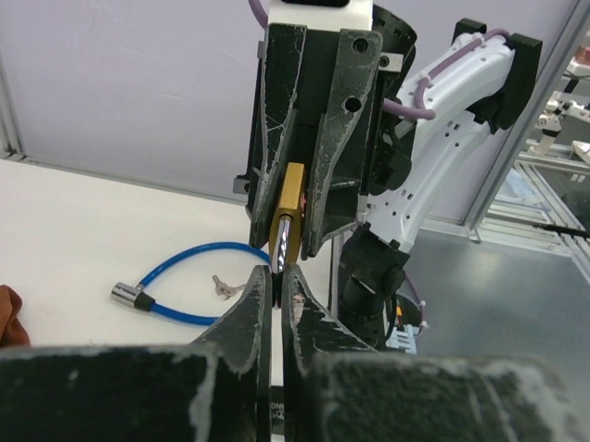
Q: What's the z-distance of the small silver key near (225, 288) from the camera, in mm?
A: The camera is 621 millimetres from the small silver key near (225, 288).
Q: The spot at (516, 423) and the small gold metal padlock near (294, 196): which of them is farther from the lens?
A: The farther one is the small gold metal padlock near (294, 196).
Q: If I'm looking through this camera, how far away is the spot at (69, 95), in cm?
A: 79.9 centimetres, roughly.
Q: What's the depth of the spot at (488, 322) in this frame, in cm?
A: 66.1 centimetres.
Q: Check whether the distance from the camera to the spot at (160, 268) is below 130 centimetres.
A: Yes.
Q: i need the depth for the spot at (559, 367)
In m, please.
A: I'd estimate 0.610 metres.
